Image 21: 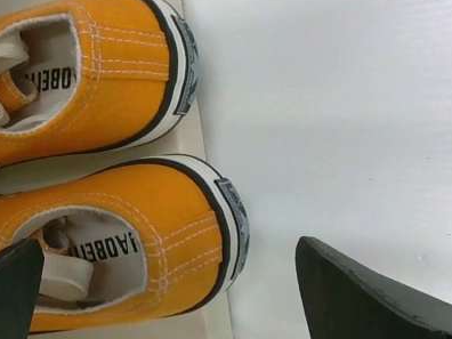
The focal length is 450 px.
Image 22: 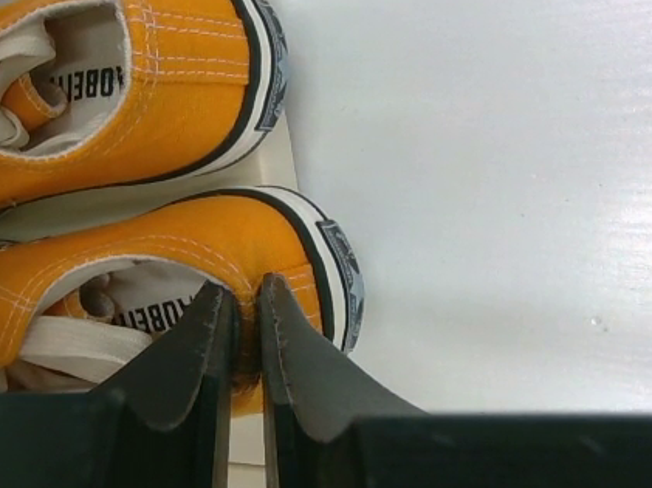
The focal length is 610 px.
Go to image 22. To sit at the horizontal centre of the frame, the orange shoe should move right.
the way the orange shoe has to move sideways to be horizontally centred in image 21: right.
